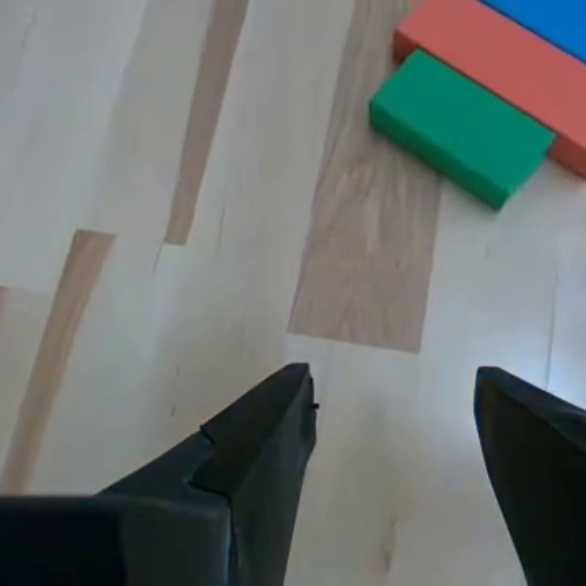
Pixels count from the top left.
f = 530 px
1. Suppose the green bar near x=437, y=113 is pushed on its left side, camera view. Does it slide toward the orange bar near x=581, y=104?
Yes
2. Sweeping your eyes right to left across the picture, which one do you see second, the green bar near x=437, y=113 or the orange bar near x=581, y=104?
The green bar
